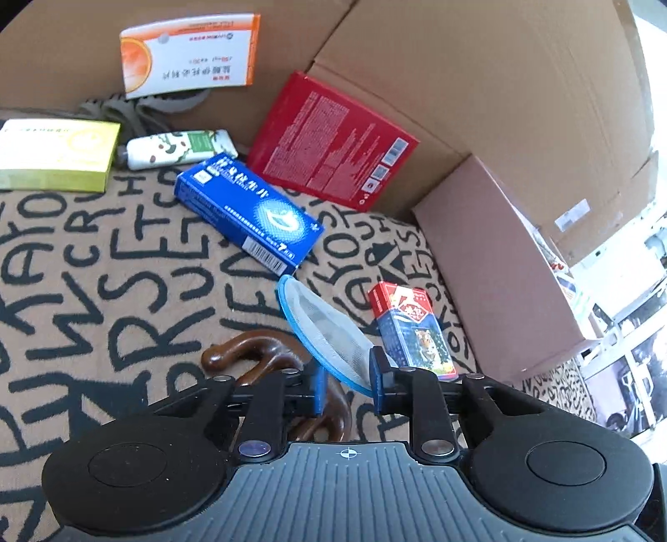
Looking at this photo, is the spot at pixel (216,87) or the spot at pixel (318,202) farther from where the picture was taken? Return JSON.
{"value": "spot at pixel (318,202)"}
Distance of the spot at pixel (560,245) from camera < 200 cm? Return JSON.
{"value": true}
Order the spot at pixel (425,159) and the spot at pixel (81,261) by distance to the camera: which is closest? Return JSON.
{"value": "spot at pixel (81,261)"}
